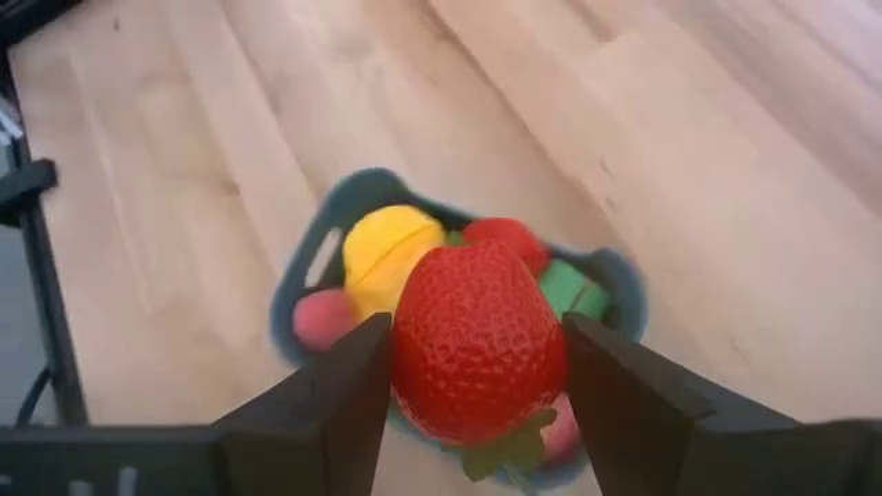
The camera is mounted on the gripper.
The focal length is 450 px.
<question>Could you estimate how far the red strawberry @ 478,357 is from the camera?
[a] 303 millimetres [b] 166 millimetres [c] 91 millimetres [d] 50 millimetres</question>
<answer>c</answer>
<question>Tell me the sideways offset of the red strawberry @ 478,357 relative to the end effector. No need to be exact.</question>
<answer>Left by 2 millimetres</answer>
